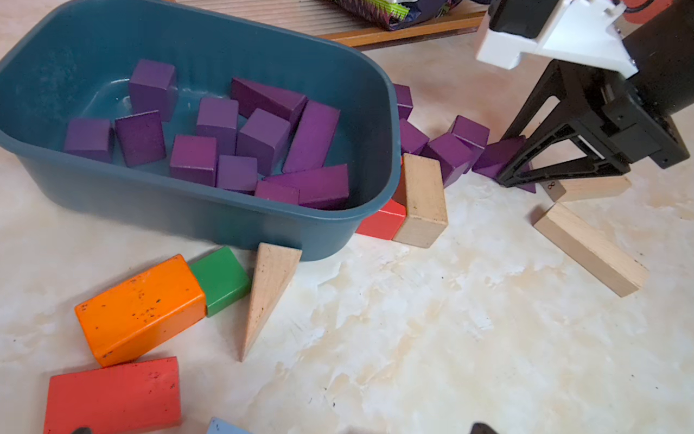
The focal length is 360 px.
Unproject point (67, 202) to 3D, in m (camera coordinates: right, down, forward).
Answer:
(-0.177, -0.009, 0.202)

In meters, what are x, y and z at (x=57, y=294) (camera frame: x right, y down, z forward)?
(-0.167, 0.042, 0.181)

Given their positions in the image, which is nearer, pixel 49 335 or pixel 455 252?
pixel 49 335

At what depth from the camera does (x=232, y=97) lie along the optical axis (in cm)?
29.5

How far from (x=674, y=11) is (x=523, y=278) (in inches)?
6.67

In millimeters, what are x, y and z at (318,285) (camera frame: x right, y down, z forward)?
(-21, 42, 239)

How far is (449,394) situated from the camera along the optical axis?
0.743ft

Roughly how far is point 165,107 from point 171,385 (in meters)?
0.19

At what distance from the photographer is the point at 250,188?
0.25 meters

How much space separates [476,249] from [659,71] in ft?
0.46

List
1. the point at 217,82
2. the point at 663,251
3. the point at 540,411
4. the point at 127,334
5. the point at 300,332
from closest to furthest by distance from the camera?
the point at 127,334
the point at 300,332
the point at 540,411
the point at 217,82
the point at 663,251

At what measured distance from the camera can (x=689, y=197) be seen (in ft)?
1.38

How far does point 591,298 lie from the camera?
1.004ft

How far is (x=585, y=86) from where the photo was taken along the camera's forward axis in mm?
288

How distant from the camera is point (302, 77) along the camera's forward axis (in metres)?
0.29

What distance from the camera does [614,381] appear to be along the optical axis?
269 mm

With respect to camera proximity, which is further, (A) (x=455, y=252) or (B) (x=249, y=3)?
(B) (x=249, y=3)

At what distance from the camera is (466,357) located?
0.24 metres

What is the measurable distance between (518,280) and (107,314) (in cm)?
27.5

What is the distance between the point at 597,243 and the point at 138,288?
0.33 m

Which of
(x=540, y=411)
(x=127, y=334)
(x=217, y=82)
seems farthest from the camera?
(x=217, y=82)

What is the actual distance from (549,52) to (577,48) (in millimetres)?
16

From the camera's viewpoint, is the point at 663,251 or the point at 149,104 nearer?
the point at 149,104
